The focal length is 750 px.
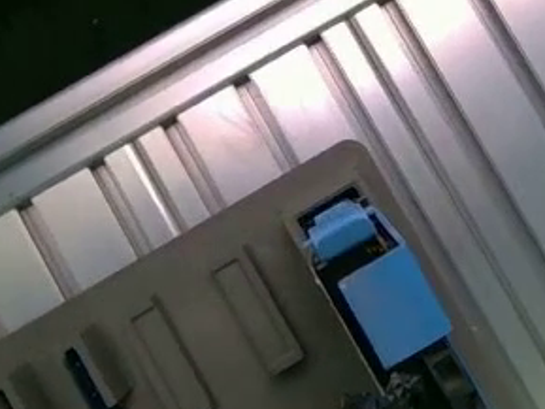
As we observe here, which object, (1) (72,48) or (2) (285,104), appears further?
(1) (72,48)

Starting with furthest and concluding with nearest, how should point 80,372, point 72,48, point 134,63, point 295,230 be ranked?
point 72,48
point 134,63
point 80,372
point 295,230

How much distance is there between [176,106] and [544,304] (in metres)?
0.198

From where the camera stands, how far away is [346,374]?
1.144 feet

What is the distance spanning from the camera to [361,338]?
20.1 centimetres

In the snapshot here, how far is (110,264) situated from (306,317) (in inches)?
3.77

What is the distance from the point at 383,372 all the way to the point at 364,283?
0.080 ft

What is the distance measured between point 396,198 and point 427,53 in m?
0.071

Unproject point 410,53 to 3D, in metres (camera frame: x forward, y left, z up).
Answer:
(0.353, -0.067, 0.073)

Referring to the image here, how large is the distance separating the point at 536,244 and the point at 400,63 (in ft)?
0.352

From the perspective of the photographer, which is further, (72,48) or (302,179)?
(72,48)

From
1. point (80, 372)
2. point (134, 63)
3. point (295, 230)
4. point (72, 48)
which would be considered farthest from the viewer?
point (72, 48)

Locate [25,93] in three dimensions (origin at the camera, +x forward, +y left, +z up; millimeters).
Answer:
(1165, 379, 173)

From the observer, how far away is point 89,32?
1.155m

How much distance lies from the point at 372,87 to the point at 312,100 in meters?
0.030

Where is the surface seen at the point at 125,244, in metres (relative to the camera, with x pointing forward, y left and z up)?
(0.363, 0.069, -0.018)

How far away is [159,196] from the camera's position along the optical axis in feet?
1.188

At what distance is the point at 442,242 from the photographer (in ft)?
1.160

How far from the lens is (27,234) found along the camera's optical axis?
0.367 meters

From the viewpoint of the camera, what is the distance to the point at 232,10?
354 mm

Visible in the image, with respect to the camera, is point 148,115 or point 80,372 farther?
point 148,115

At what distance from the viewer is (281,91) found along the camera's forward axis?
13.99 inches

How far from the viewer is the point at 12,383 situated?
33.9 cm
